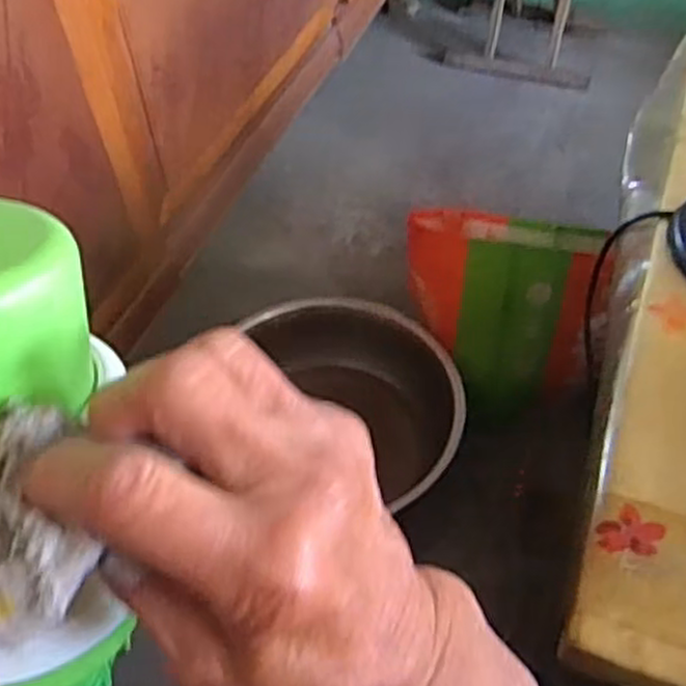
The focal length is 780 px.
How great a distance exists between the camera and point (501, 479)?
106.0 centimetres

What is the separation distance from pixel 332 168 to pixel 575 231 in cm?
62.2

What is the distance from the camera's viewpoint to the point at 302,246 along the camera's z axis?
1419mm

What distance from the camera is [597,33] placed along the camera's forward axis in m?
1.719

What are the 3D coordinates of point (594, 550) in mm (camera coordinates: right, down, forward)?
(163, 136, 498)

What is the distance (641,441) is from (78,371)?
40.8 cm

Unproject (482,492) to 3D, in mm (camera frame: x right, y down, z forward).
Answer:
(193, 210, 1074)

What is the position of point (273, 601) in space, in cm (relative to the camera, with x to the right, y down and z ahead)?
(-1.8, 6.9, 20.5)

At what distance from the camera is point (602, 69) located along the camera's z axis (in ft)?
5.627

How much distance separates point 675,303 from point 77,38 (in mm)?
634

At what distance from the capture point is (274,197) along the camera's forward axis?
1.501m

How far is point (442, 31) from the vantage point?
5.985 ft

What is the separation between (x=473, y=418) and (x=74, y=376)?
87.3 centimetres

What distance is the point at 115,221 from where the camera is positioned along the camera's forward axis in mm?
958

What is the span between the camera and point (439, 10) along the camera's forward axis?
1878 mm

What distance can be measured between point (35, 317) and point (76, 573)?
86mm

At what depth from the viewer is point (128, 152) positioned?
0.962m

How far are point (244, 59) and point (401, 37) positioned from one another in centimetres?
67.9
